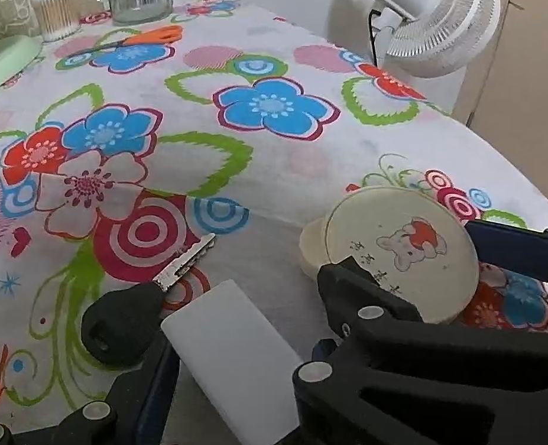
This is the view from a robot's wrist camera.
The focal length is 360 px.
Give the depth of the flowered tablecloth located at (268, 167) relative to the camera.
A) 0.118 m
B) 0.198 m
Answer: B
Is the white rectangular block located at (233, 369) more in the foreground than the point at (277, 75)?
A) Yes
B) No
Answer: A
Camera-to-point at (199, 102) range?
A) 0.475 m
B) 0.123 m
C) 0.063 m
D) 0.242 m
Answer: D
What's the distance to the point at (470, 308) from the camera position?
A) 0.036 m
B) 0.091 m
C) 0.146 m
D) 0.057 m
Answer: C
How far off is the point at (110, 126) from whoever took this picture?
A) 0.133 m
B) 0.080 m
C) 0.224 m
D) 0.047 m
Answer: C
